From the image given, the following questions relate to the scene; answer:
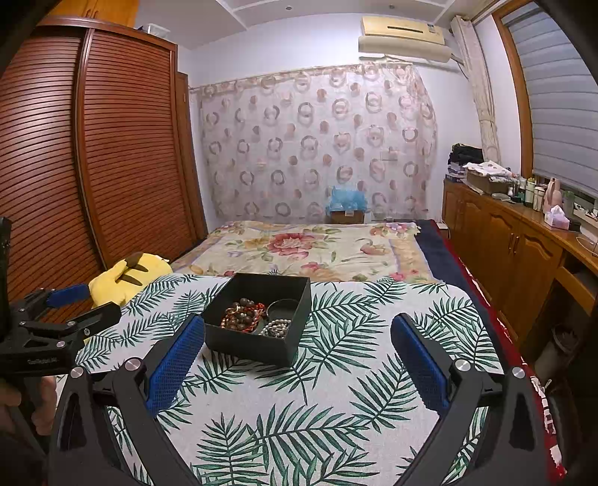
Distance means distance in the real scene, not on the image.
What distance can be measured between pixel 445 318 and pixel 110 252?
115.6 cm

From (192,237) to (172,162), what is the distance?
1.679 feet

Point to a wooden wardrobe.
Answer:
[93, 150]

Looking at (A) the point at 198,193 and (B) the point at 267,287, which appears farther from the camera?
(A) the point at 198,193

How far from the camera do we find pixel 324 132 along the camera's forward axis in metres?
1.881

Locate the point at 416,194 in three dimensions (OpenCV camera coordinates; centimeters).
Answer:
(111.2, -53.9, 191.3)

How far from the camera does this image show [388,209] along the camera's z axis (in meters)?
2.033

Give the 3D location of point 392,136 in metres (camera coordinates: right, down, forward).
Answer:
(0.855, -1.044, 1.758)

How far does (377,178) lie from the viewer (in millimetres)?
1962

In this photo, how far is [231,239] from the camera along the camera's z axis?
4.476 ft

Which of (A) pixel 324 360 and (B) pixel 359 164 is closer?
(A) pixel 324 360

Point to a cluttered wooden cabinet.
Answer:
[516,232]

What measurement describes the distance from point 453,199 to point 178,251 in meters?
2.194

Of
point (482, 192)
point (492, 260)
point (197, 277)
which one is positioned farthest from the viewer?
point (482, 192)

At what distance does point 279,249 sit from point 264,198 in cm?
113.3

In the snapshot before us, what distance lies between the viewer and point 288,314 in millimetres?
353

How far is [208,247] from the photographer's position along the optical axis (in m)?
1.246

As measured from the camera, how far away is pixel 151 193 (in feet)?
3.366

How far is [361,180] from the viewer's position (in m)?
2.013
